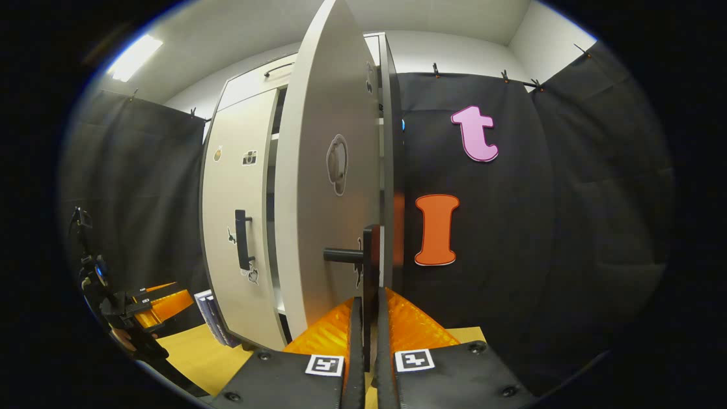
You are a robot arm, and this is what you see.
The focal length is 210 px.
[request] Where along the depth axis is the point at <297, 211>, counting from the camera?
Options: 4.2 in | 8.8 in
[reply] 4.2 in
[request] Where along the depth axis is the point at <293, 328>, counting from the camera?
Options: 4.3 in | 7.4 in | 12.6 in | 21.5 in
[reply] 4.3 in
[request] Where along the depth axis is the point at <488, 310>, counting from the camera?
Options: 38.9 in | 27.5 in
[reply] 27.5 in
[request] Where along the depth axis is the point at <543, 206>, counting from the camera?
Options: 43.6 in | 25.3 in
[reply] 25.3 in
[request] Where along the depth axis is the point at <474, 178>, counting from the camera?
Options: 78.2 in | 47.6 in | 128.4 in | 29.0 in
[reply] 29.0 in
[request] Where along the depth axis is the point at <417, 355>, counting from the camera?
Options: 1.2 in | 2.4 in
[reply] 2.4 in
